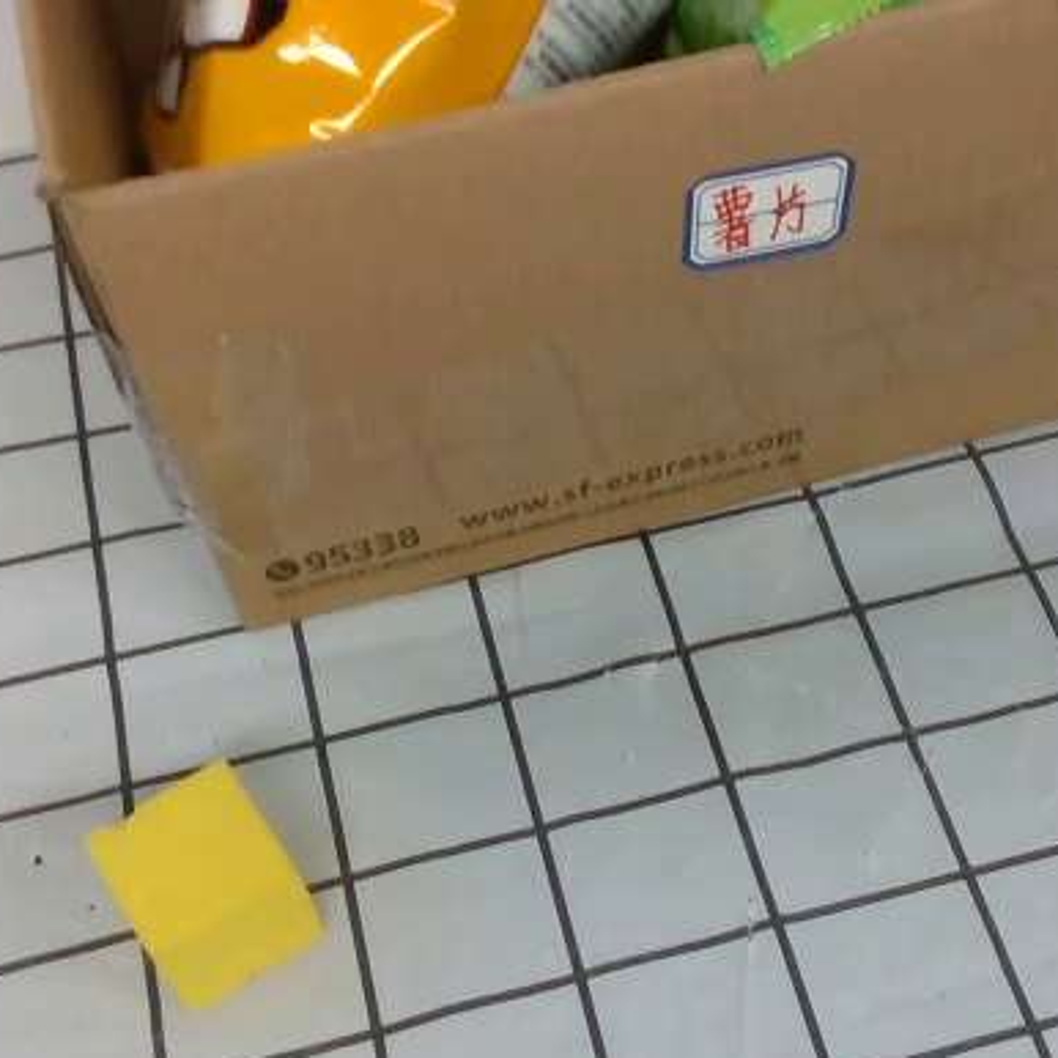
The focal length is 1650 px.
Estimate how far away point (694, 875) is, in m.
0.408
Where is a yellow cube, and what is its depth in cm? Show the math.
Pixel: (201, 875)
Opposite edges: (155, 799), (257, 971)
Size in the image = √((257 - 155)² + (971 - 799)²) = 200 px
Actual size ≈ 4.7 cm
Distance from the camera = focal length × actual size / size in the image = 1650 × 4.7 / 200 = 38.8 cm
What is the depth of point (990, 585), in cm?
45.3
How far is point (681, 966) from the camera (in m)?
0.396
